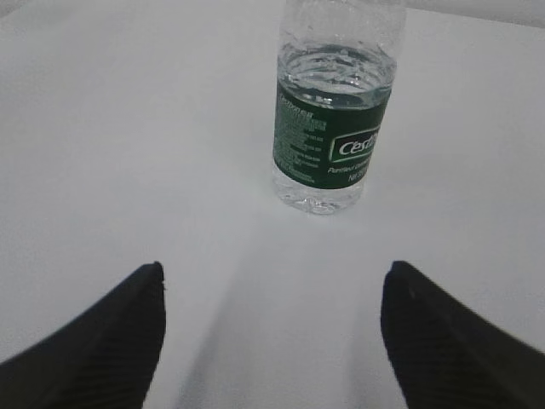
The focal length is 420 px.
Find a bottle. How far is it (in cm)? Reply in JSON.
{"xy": [339, 46], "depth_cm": 19.3}
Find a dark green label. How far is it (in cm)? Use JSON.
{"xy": [324, 145], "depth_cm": 21.7}
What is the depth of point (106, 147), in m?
0.29
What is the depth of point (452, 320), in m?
0.08
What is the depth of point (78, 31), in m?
0.41
